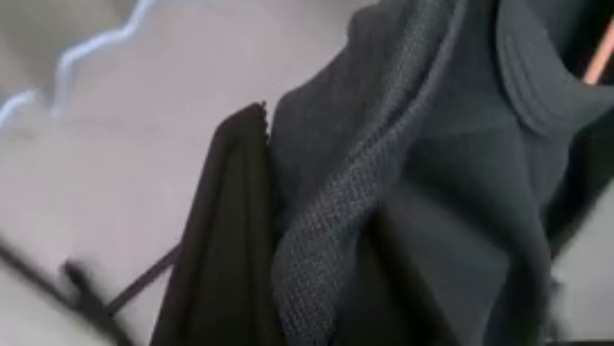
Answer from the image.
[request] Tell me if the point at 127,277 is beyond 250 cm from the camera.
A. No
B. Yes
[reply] A
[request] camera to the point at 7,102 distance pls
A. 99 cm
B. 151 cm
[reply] B
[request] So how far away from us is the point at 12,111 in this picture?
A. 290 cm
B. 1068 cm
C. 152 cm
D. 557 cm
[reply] C
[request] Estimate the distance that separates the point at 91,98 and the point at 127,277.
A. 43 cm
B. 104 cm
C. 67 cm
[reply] A
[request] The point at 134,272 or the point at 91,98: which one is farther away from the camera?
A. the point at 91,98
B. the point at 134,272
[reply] A
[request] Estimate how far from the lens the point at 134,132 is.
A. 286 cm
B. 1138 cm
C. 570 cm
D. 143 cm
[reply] D
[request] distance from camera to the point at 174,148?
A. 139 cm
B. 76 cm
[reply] A
